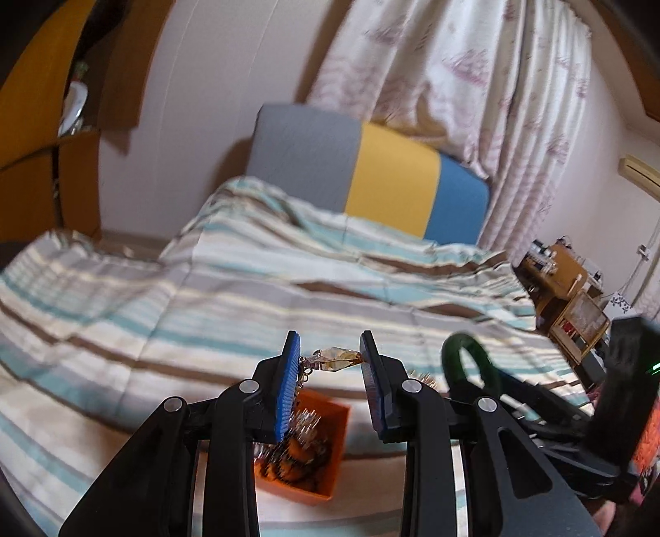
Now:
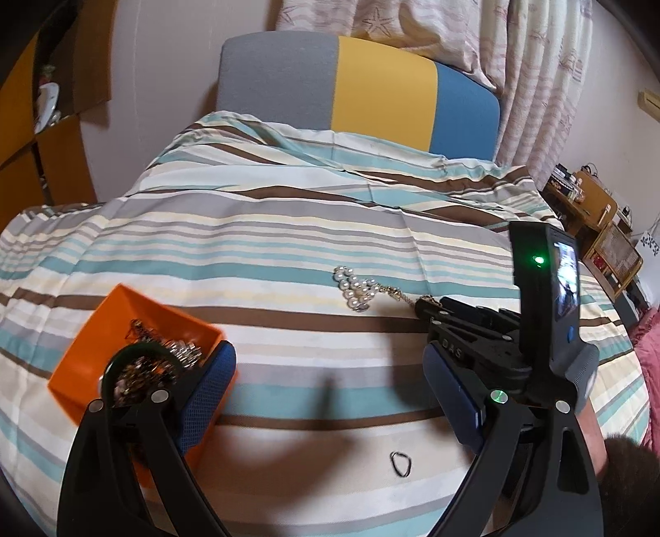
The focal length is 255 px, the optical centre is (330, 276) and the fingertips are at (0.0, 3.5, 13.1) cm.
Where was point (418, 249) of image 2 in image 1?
[425, 342]
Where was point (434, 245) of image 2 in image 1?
[435, 338]
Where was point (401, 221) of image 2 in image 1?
[412, 320]
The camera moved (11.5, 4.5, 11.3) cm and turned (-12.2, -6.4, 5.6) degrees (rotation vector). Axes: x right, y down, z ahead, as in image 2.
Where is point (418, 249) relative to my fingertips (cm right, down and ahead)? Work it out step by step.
In image 1: (425, 342)
Lens distortion: too large to triangulate
Depth by eye ≈ 30.5 cm
Right of the camera ≈ 11.1 cm
Down from the camera ≈ -3.5 cm
Offset = (right, down, depth) − fingertips = (11.1, -3.5, 30.5) − (0.0, 3.5, 13.1) = (11.1, -7.0, 17.4) cm
Between the fingers? no
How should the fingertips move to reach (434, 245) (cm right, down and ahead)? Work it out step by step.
In image 1: (435, 338)
Lens distortion: too large to triangulate
Depth by eye ≈ 32.0 cm
Right of the camera ≈ 14.1 cm
Down from the camera ≈ -4.2 cm
Offset = (right, down, depth) − fingertips = (14.1, -4.2, 32.0) − (0.0, 3.5, 13.1) = (14.1, -7.7, 18.9) cm
Between the fingers? no
